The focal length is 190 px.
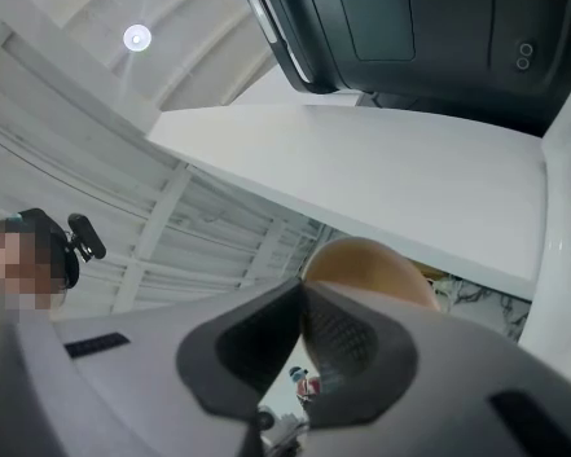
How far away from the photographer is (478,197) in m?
0.20

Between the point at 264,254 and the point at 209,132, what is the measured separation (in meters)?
2.76

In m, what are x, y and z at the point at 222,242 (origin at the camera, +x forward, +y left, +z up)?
(2.639, 0.850, -0.204)

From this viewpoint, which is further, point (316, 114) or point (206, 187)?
point (206, 187)

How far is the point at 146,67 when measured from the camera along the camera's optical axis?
294.1 centimetres

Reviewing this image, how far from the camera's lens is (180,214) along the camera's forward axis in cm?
204.1

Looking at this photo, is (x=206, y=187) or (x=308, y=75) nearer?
(x=308, y=75)

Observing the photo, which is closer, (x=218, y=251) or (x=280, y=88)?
(x=280, y=88)

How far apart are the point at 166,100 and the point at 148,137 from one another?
12.406 ft

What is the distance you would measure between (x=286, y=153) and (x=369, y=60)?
0.886 ft

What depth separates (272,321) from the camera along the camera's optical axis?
3.72 inches

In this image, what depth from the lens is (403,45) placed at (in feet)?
0.69

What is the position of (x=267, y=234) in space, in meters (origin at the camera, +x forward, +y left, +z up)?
(3.243, 0.298, -0.109)

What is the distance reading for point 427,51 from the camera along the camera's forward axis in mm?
194

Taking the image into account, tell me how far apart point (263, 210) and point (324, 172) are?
7.662 ft

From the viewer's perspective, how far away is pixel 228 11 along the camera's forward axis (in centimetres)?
316.7

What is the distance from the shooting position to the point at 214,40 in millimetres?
3505
